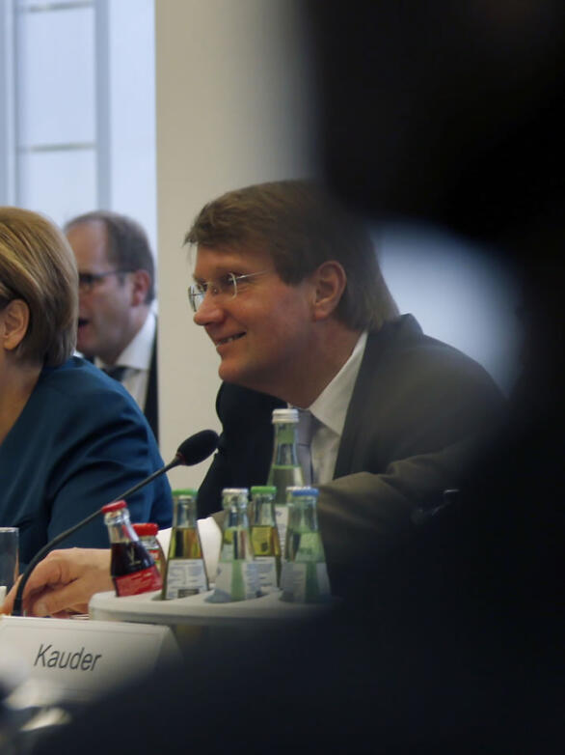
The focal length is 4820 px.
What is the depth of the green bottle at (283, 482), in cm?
554.7
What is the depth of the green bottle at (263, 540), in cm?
544.4
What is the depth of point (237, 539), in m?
5.35
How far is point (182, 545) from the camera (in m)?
5.42
